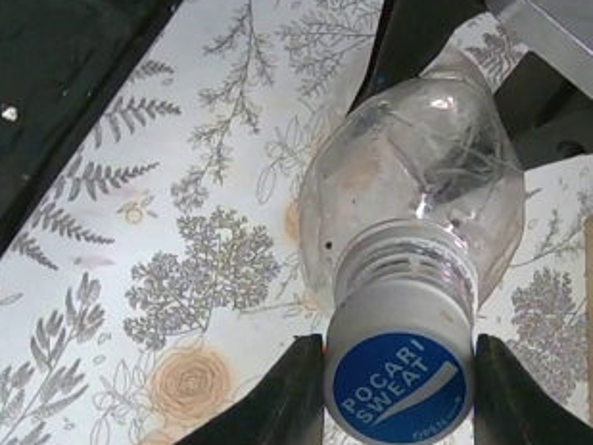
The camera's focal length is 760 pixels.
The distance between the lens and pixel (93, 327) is 38.0 centimetres.
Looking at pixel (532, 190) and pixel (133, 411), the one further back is pixel (532, 190).
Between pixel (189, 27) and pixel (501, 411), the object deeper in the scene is pixel (189, 27).
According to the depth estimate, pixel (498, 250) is 19.5 centimetres from the camera.
